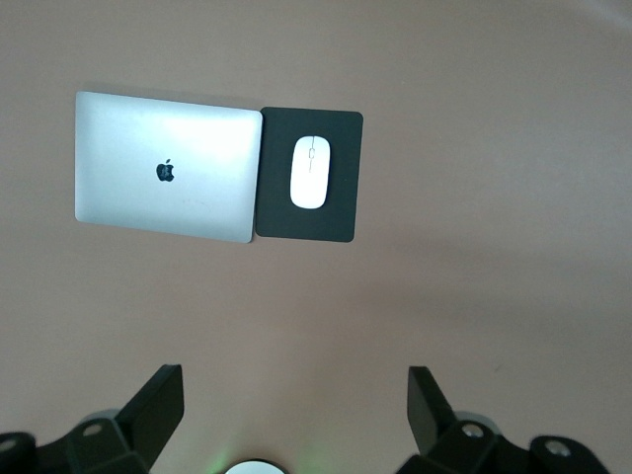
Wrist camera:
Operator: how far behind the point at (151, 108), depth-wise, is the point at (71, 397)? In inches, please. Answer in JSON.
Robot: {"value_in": 4.0}
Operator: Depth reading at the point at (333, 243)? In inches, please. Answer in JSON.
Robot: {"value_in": 25.1}
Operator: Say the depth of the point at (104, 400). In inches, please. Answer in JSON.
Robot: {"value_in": 27.7}
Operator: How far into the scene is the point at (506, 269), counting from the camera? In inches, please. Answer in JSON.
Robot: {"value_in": 24.9}
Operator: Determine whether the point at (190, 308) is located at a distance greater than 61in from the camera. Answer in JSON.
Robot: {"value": false}
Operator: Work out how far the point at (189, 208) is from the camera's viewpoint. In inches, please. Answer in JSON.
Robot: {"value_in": 24.8}
